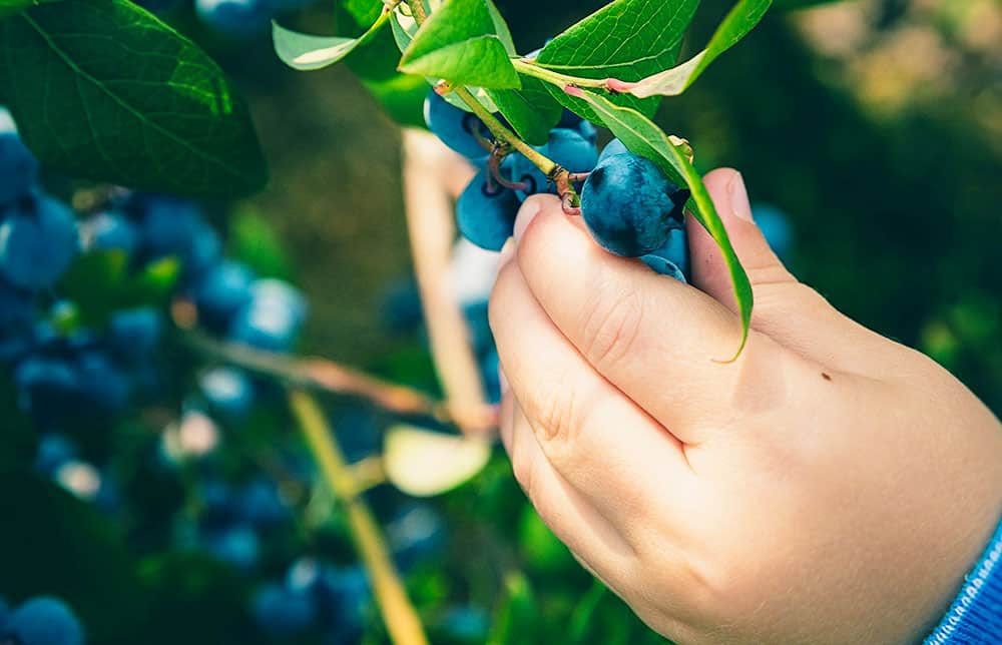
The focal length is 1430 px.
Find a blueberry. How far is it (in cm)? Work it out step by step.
Location: (630, 205)
Edges: (597, 167), (663, 243)
Size in pixels = √((663 - 597)² + (243 - 167)²) = 101 px
True size ≈ 1.4 cm
Distance from the camera = focal length × true size / size in pixels = 1430 × 1.4 / 101 = 19.8 cm
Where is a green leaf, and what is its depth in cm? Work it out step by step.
Location: (677, 172)
Edges: (575, 88), (749, 327)
Size in pixels = √((749 - 575)² + (327 - 88)²) = 296 px
True size ≈ 3.8 cm
Distance from the camera = focal length × true size / size in pixels = 1430 × 3.8 / 296 = 18.4 cm
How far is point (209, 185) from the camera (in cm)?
24.6
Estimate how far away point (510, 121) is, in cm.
20.4
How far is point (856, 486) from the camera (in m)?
0.207
